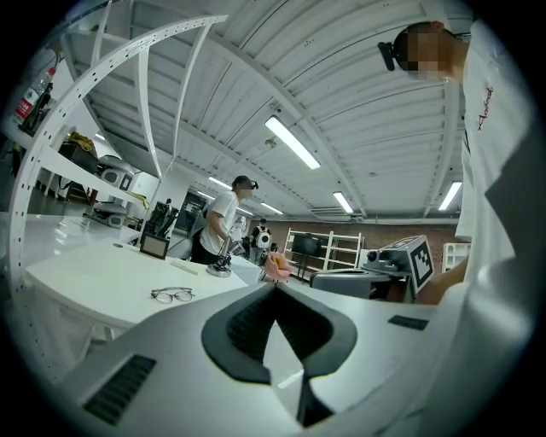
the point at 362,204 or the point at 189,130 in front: The point at 189,130.
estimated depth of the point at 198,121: 2.11 meters.
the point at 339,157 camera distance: 2.21 meters.
